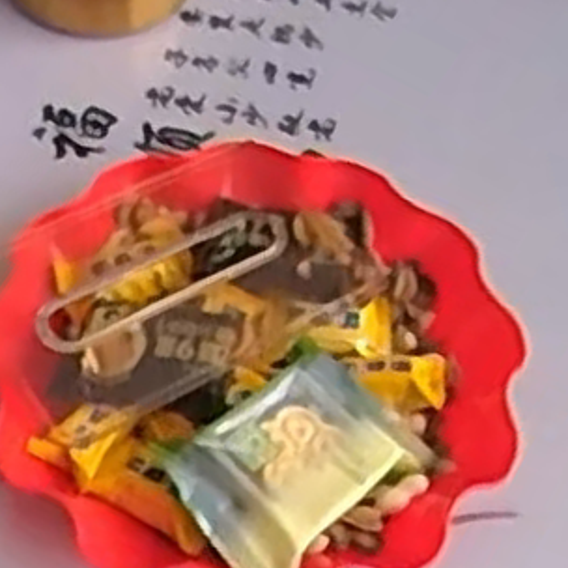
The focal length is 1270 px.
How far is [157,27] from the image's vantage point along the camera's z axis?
2.446 ft

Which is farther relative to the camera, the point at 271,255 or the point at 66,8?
the point at 66,8

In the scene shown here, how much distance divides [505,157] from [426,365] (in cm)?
21.9

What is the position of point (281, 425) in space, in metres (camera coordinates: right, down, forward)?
(-0.001, 0.060, 0.551)

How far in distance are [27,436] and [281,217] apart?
0.513 feet

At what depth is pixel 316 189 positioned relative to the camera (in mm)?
624

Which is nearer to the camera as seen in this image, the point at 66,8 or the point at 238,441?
the point at 238,441

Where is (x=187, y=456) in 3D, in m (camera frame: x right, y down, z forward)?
(-0.040, 0.070, 0.529)

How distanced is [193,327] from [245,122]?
0.602 feet

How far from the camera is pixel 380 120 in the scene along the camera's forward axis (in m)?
0.778

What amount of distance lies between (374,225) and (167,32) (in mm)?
204

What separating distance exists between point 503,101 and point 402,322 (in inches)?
9.19

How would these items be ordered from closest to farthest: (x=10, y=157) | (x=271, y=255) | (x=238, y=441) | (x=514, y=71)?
(x=238, y=441)
(x=271, y=255)
(x=10, y=157)
(x=514, y=71)

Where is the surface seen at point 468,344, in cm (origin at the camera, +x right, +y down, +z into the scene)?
(8.5, 2.8, 59.6)

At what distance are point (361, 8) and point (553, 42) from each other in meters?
0.124

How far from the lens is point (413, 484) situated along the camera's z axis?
1.823 feet

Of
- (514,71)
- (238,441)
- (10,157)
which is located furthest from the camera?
(514,71)

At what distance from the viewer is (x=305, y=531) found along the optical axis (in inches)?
20.42

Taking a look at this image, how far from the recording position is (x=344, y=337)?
594 millimetres

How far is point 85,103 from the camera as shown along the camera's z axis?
705 mm

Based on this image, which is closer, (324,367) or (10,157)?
(324,367)

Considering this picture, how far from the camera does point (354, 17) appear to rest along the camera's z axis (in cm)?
77.3

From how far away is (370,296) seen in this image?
0.603 meters
